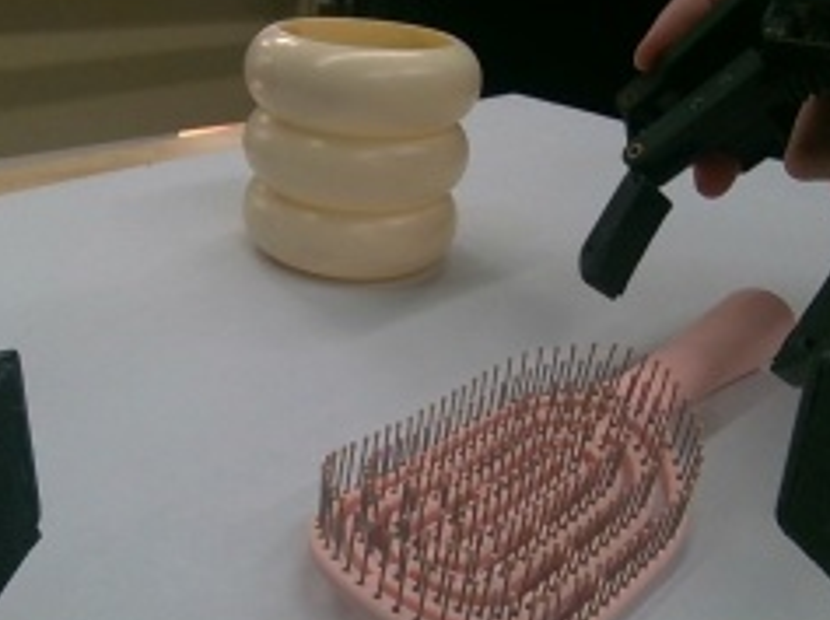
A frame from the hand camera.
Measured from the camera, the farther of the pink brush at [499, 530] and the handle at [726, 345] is the handle.
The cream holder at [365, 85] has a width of 97 millimetres.
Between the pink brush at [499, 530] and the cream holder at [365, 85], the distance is 184 millimetres.
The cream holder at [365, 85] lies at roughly 297 millimetres from the camera.
